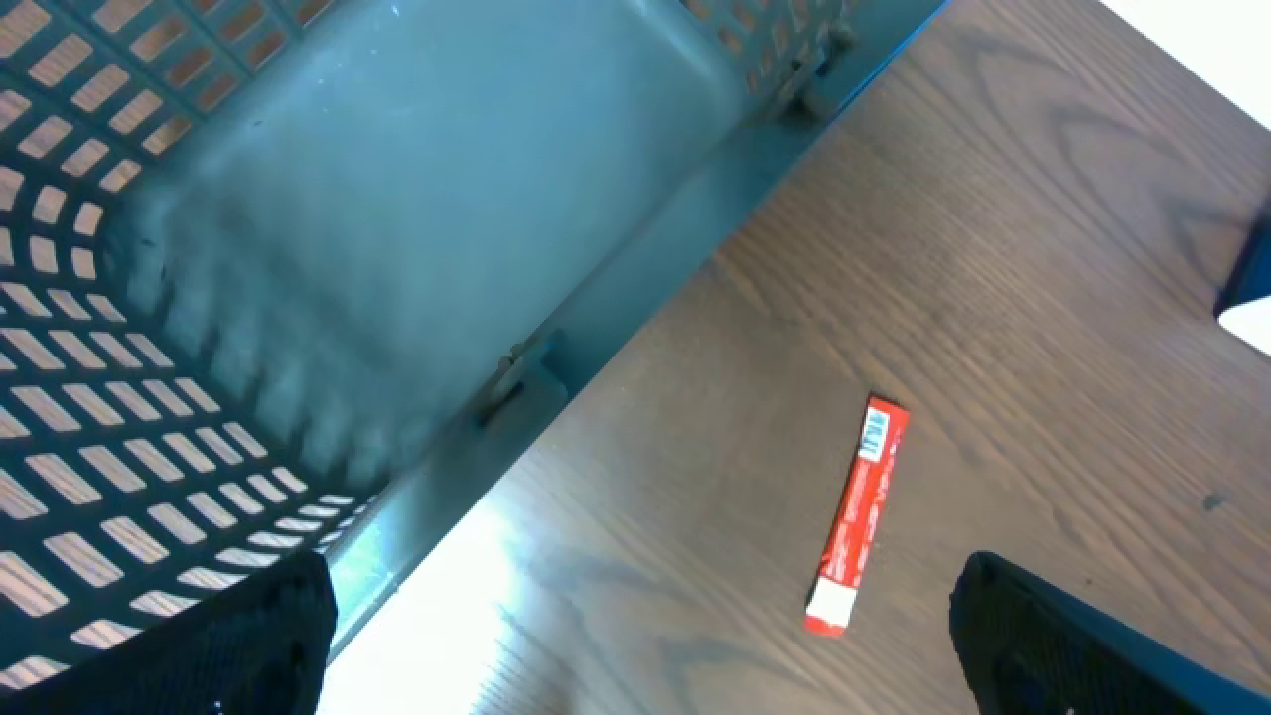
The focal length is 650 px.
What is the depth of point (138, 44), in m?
0.33
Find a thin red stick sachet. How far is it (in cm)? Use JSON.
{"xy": [858, 513], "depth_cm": 42.8}
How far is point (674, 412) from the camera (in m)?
0.42
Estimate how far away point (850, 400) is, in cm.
43.7
